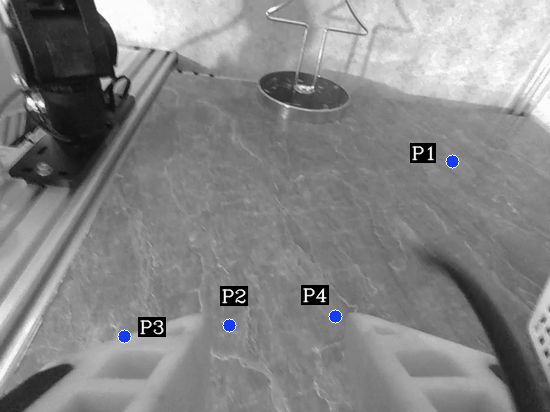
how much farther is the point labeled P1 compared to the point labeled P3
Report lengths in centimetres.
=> 25.0 centimeters
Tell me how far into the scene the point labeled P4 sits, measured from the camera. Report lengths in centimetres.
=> 27.6 centimeters
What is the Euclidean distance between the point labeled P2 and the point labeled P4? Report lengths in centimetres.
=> 8.7 centimeters
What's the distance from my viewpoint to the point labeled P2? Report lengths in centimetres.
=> 25.7 centimeters
